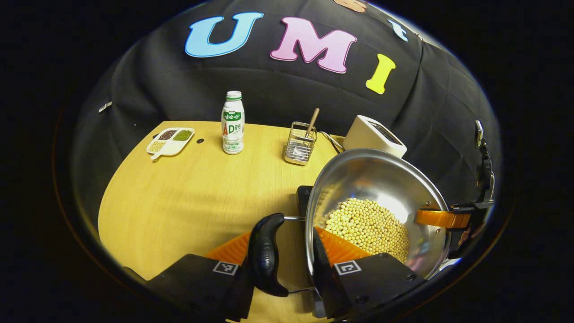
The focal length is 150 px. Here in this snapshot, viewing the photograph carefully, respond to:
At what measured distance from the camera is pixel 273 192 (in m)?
0.334

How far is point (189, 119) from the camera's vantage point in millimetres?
534

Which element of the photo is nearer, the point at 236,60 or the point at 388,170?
the point at 388,170

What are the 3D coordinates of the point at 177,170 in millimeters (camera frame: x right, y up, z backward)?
(-302, -19, -312)

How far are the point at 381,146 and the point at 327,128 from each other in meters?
0.402

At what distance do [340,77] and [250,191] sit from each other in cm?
66.6

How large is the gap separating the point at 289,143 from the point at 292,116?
11.60 inches

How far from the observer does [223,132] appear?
35.8 centimetres

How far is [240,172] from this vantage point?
0.361 meters

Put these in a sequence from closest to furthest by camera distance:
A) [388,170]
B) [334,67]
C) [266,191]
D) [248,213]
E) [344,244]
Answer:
[344,244] → [388,170] → [248,213] → [266,191] → [334,67]

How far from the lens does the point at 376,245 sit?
14.6 centimetres

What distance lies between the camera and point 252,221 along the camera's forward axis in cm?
26.8

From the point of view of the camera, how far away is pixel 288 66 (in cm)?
47.7

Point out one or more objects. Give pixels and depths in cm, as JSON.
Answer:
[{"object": "steel pot", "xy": [381, 179], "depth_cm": 21.7}, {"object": "wooden table", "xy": [179, 202], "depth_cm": 25.0}, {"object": "drink bottle", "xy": [233, 128], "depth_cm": 34.9}, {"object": "stick", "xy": [313, 121], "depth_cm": 42.3}]

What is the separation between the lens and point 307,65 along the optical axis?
0.482 m

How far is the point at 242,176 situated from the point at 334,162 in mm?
254

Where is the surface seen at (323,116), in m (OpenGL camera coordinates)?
(0.183, 0.268, -0.664)

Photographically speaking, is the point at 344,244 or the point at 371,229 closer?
the point at 344,244
